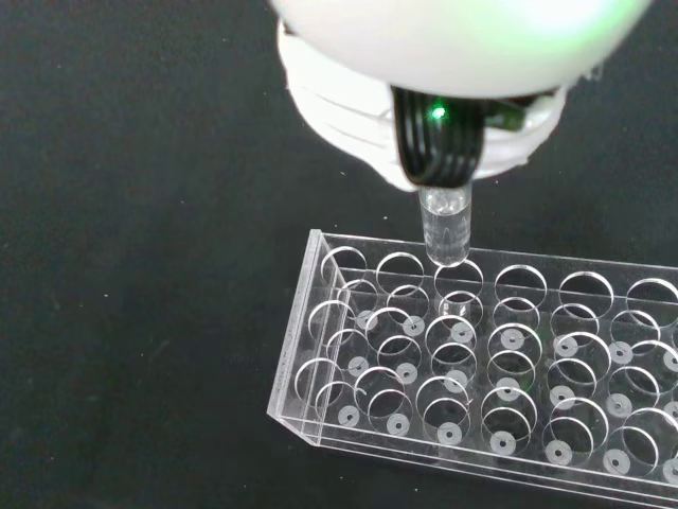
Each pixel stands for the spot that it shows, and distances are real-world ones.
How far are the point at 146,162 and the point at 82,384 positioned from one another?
0.448 ft

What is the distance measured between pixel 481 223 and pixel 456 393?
93 mm

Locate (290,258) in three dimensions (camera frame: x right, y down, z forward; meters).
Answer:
(-0.028, 0.001, 0.353)

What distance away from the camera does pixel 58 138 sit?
1.367ft

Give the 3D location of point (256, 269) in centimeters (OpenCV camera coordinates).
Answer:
(-4.7, 0.8, 35.4)

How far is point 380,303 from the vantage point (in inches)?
12.85

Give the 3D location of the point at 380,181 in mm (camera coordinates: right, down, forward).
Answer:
(22, -42, 364)

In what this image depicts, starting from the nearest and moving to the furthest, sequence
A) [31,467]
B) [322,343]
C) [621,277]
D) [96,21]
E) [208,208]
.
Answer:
[621,277]
[322,343]
[31,467]
[208,208]
[96,21]

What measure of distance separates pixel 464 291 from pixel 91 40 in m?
0.312

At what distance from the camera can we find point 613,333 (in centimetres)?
30.4

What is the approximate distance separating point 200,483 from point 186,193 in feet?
0.537

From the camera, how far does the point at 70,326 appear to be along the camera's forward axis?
1.177 feet

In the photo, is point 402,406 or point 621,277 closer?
point 621,277

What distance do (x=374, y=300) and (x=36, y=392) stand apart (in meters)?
0.186

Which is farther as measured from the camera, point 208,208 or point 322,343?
point 208,208

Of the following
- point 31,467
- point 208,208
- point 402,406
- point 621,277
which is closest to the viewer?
point 621,277

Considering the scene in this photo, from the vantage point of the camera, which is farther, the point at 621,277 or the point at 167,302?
the point at 167,302

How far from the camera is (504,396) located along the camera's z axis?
11.88 inches

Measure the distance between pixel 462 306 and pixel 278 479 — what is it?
121 mm

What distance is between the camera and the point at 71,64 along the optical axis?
442mm

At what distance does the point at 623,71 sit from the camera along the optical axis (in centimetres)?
36.7

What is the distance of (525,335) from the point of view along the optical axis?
1.021ft

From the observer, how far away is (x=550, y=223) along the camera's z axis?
0.336 meters
